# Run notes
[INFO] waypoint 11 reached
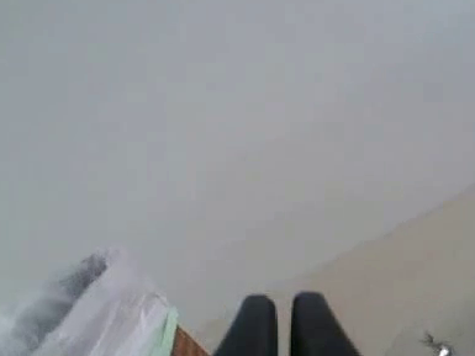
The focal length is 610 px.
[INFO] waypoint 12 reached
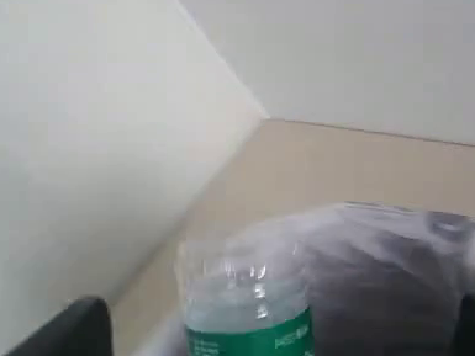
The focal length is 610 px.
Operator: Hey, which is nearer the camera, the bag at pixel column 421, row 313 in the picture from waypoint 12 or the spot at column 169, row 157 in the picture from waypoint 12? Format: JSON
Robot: {"value": "bag at pixel column 421, row 313 in the picture from waypoint 12"}
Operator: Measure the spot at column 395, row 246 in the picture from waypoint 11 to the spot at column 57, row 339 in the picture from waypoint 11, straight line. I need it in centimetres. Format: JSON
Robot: {"value_cm": 42.6}
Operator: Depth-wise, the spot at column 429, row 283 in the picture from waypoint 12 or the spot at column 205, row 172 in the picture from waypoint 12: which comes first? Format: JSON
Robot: {"value": "spot at column 429, row 283 in the picture from waypoint 12"}
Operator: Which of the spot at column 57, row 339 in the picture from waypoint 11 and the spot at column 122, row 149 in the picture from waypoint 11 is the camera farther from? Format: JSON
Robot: {"value": "spot at column 122, row 149 in the picture from waypoint 11"}
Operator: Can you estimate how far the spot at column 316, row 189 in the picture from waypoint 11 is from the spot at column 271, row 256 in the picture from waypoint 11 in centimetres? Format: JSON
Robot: {"value_cm": 13.4}
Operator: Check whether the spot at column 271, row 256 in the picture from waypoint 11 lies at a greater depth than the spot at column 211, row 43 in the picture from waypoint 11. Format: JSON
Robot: {"value": true}
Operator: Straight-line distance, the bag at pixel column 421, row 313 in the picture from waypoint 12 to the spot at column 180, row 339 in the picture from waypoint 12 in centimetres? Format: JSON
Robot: {"value_cm": 14.6}
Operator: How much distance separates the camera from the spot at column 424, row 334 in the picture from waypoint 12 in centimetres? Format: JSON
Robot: {"value_cm": 35.6}
